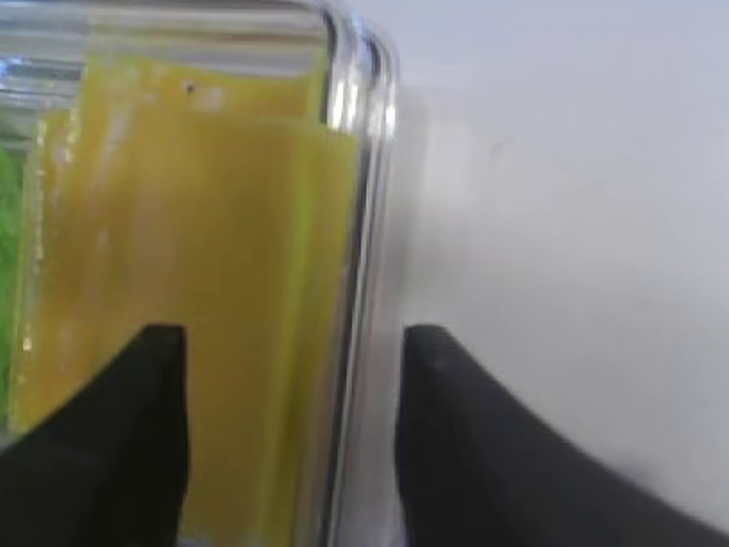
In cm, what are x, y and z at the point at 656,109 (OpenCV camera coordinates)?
(6.0, -3.4, 18.5)

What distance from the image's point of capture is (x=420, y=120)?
0.20 meters

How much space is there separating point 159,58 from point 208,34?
1.2cm

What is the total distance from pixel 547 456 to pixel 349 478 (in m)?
0.13

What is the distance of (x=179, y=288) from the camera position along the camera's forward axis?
0.562ft

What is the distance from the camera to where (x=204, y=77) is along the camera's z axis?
0.17 m

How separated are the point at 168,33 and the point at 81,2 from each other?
31mm

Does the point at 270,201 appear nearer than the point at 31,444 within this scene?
No

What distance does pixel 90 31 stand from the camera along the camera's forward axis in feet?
0.63

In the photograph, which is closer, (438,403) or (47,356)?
(438,403)

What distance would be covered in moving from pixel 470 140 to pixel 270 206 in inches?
2.54

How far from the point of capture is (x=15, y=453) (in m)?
0.08

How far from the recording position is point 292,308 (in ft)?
0.47

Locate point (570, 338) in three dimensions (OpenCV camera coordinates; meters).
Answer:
(0.044, 0.014, 0.193)

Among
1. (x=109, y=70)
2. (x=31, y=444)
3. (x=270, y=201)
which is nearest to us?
(x=31, y=444)

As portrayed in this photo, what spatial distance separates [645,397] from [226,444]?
0.09 meters

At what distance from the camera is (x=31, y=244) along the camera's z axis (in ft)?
0.64

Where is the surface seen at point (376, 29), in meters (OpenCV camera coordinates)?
(0.003, -0.057, 0.202)

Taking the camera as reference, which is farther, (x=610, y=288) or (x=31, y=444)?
(x=610, y=288)

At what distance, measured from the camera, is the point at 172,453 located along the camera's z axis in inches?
4.30

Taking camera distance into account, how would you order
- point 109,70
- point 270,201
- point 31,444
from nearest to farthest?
point 31,444 < point 270,201 < point 109,70

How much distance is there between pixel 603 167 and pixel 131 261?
0.10m

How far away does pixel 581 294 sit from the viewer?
19.2 cm
